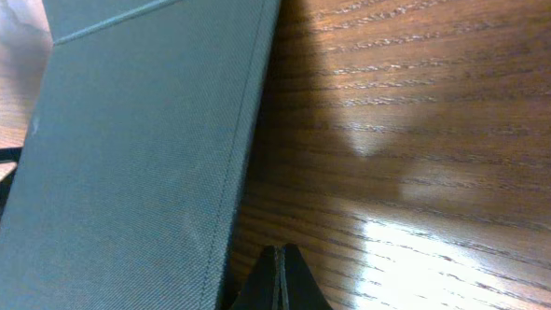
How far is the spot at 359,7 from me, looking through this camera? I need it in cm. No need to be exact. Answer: 9 cm.
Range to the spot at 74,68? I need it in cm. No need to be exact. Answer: 17 cm.
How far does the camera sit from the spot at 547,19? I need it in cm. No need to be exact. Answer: 6 cm.
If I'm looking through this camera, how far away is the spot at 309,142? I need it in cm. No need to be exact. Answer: 11 cm.
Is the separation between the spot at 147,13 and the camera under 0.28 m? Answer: Yep.
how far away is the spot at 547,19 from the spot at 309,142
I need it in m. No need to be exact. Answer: 0.07 m.
